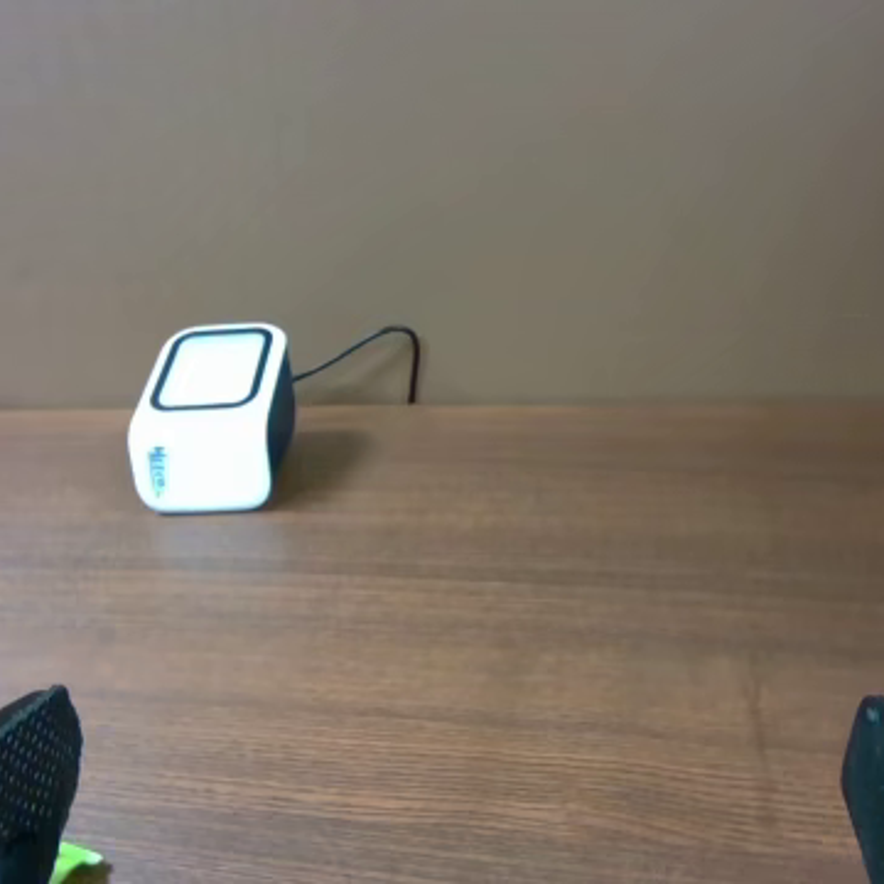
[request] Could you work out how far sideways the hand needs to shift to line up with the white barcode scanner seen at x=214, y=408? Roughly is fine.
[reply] Left 6 inches
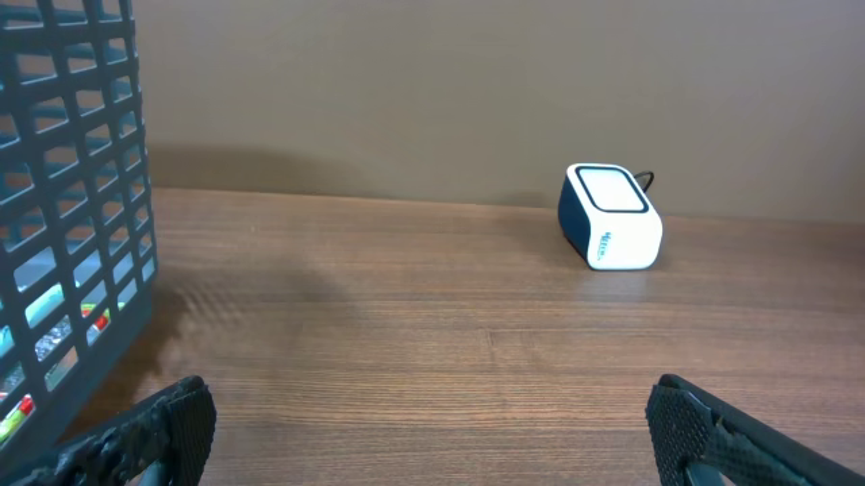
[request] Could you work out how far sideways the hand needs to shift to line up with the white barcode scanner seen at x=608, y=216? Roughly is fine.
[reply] Right 8 inches
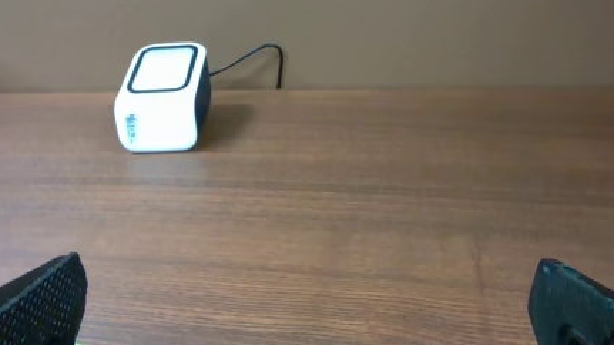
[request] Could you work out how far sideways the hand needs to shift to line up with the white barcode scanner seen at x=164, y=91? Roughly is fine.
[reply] Left 6 inches
